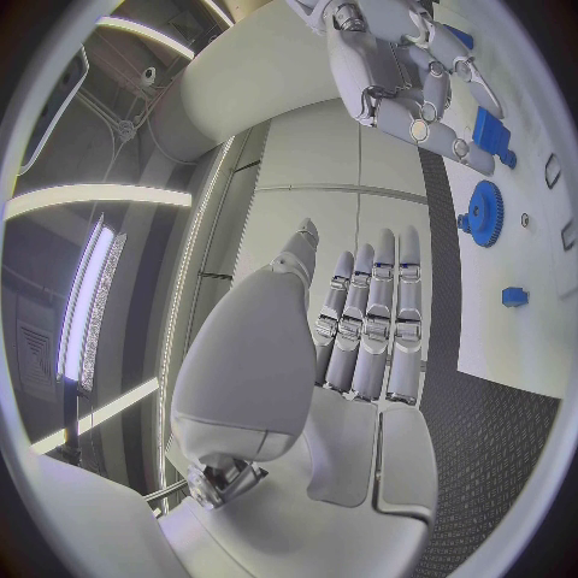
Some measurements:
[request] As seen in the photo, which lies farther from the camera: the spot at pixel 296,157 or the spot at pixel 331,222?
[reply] spot at pixel 296,157
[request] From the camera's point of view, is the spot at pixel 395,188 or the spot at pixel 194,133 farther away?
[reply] spot at pixel 194,133
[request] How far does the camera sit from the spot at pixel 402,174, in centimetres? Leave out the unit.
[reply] 78.8
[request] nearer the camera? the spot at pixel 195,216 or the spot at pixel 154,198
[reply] spot at pixel 154,198
